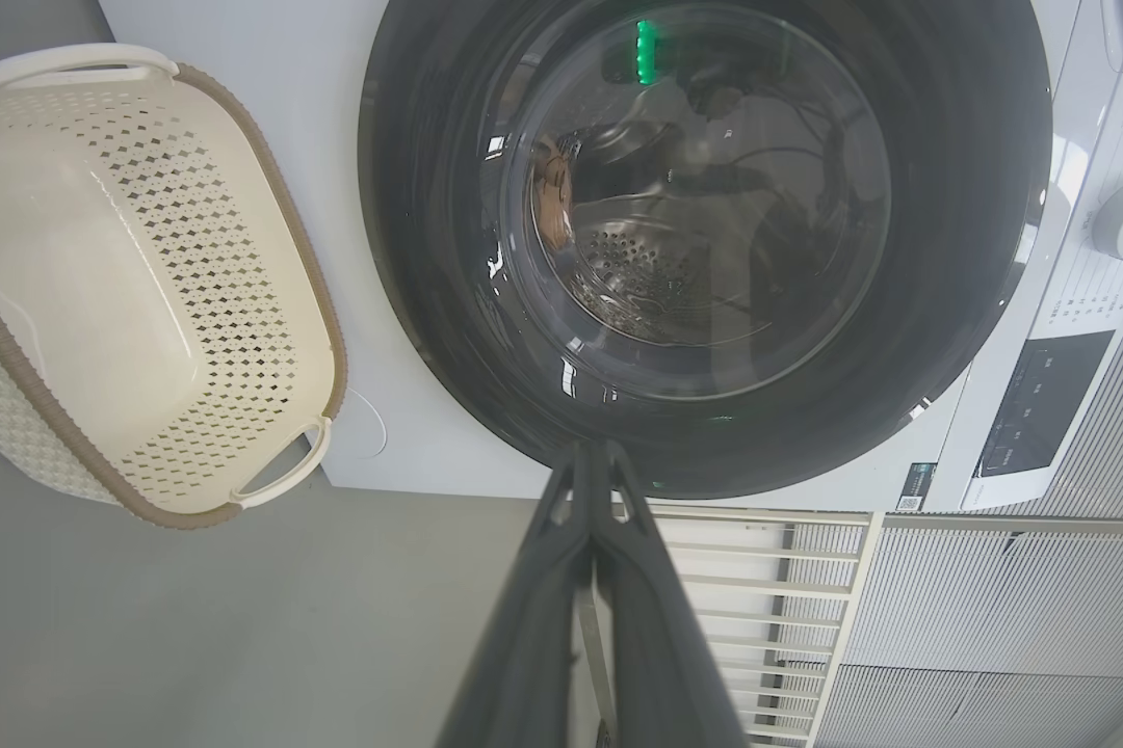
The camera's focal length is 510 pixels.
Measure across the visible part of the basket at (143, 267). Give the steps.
Actual size ≈ 27.3 cm
Endpoints: (143, 48), (143, 517)
Size in the image = 517 - 48 = 469 px
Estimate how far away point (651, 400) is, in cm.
44.4
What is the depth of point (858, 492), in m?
0.495
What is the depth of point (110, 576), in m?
0.373
